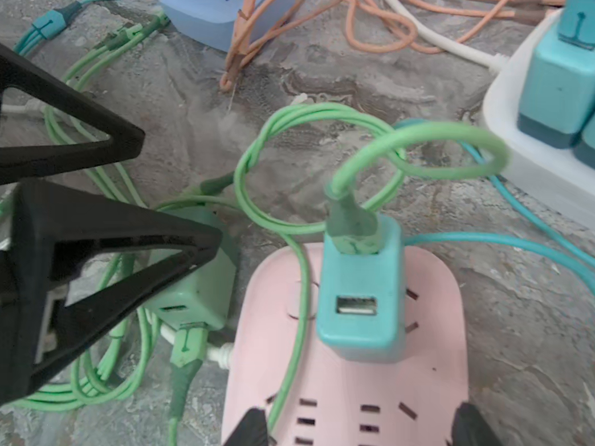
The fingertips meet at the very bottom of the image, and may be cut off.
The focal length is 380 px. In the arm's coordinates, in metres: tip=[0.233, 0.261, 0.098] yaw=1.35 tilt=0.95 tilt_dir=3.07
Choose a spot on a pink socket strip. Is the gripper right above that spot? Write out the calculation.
Pink socket strip: at (345, 444)
Spot straight below the gripper: (377, 422)
Offset right in the image: about -0.013 m
Offset up in the image: about -0.007 m
Image right, in the arm's axes = (cos(yaw), sin(yaw)) = (cos(1.35), sin(1.35)) = (0.219, 0.976)
Image up, in the arm's axes = (-sin(yaw), cos(yaw)) = (-0.976, 0.219)
Move = offset right * image right + offset up * image up = -0.013 * (0.219, 0.976) + (-0.007) * (-0.976, 0.219) = (0.004, -0.014) m
Target = tip + move = (0.233, 0.261) + (0.004, -0.014) = (0.237, 0.247) m
Length of the move = sqrt(0.004^2 + (-0.014)^2) = 0.015 m
Lined up (within 0.02 m)? 0.015 < 0.02, so yes
